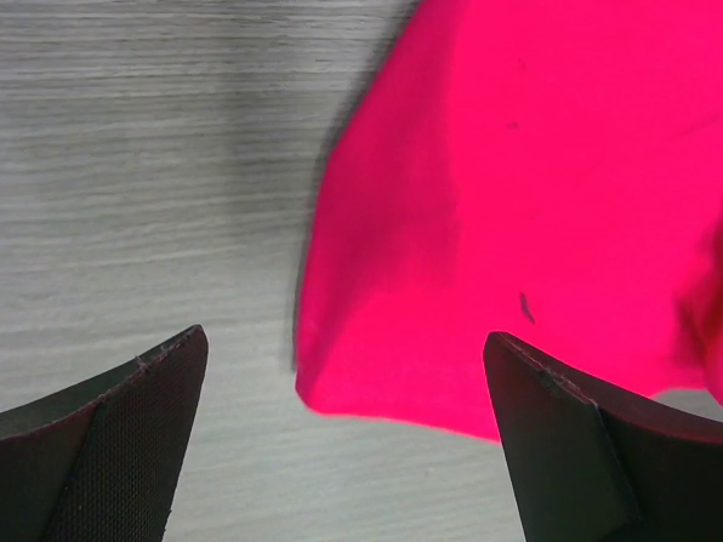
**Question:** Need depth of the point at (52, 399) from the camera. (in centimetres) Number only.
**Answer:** 8.9

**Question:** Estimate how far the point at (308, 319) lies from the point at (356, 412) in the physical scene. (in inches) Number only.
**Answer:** 1.9

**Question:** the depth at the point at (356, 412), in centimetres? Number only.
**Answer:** 21.0

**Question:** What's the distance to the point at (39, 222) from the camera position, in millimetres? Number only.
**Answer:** 176

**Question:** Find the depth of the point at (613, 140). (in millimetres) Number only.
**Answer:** 192

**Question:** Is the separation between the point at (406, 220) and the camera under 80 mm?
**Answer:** no

